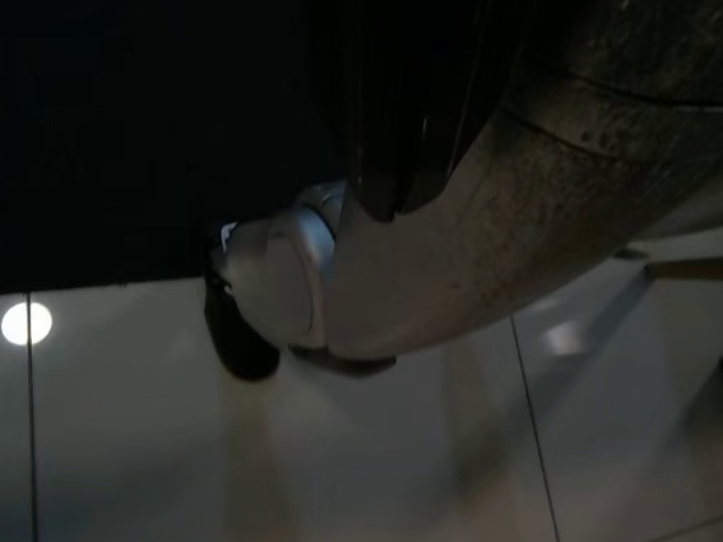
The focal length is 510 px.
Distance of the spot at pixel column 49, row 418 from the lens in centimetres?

Around 47.5 centimetres.

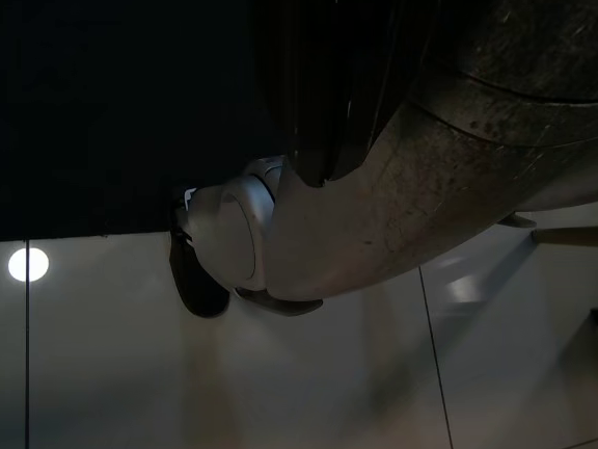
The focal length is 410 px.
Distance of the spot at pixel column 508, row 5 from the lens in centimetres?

Around 7.9 centimetres.

